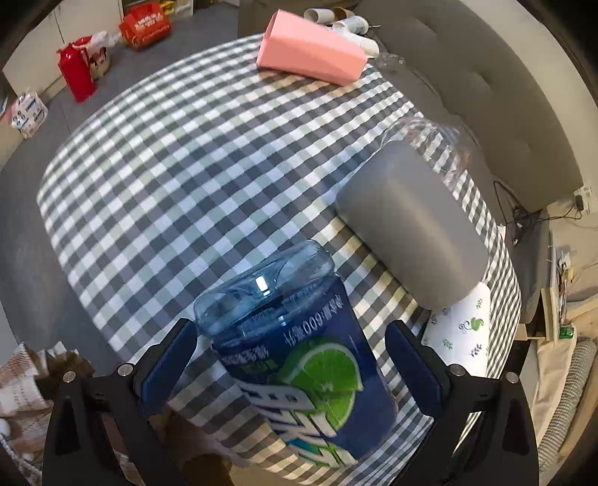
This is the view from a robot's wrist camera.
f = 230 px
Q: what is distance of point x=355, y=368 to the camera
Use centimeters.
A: About 8.3 centimeters
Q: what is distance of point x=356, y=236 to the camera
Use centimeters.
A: About 16.4 centimeters
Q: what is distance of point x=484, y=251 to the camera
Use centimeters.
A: About 11.3 centimeters
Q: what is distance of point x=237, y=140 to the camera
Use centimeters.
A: About 15.2 centimeters
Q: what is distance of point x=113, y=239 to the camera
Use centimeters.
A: About 12.0 centimeters
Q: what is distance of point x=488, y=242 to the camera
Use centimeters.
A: About 21.1 centimeters
